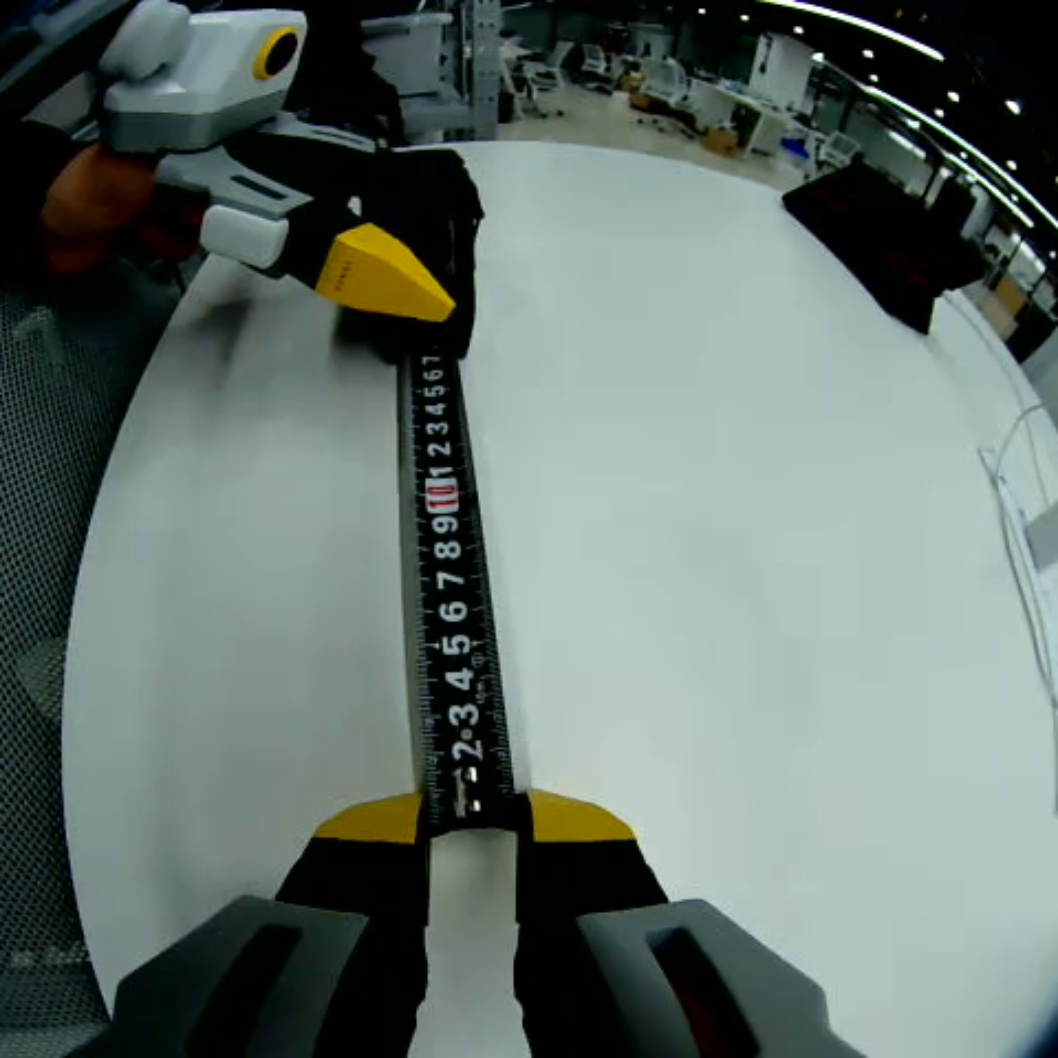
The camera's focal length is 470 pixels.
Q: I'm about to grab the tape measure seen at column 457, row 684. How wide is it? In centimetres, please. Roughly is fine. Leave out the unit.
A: 2
